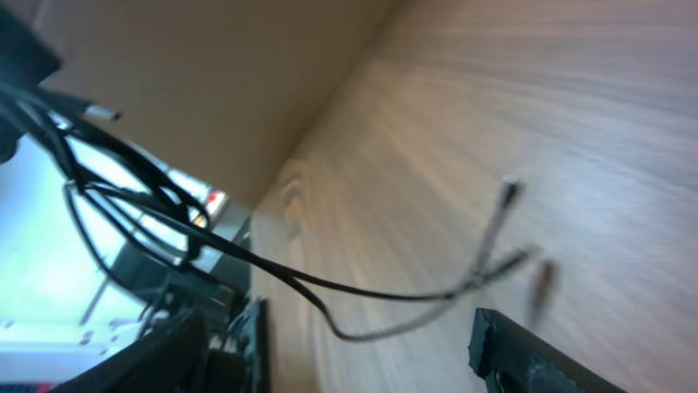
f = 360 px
Question: Quick one: the spot at [436, 324] or the spot at [645, 254], which is farther out from the camera?
Answer: spot at [436, 324]

Question: Now find how far the spot at [630, 114] is from the spot at [645, 254]. Answer in cm. Just the number.
Answer: 11.0

Question: Compare the spot at [454, 87] with the spot at [250, 189]: which one is closer to the camera?
Answer: spot at [454, 87]

Question: What's the depth to the spot at [623, 190] in cm? Just the number.
Answer: 23.8

Question: What's the distance from my viewpoint to the spot at [274, 55] in cm? Just the number.
Answer: 82.3

